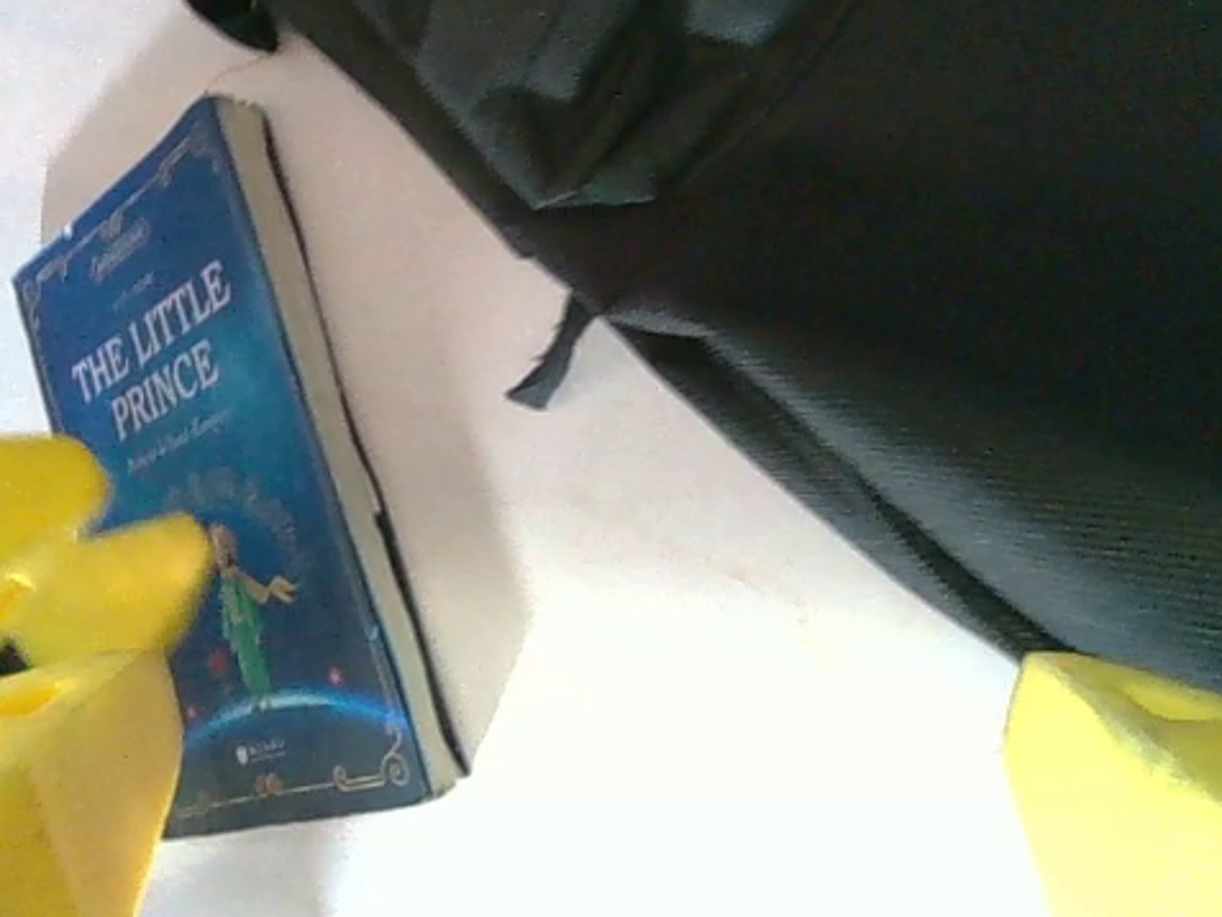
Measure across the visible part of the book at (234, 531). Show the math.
True size ~ 20.8 cm
Edge pixels: (129, 172), (318, 815)
Size in pixels = sqrt((318 - 129)**2 + (815 - 172)**2) = 670 px
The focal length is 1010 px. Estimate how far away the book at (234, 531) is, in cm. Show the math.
Depth = focal length * true size / size in pixels = 1010 * 20.8 / 670 = 31.4 cm
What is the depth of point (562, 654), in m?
0.26
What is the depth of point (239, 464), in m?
0.30
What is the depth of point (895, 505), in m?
0.16
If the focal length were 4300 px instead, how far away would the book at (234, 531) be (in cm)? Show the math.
Depth = focal length * true size / size in pixels = 4300 * 20.8 / 670 = 133.5 cm
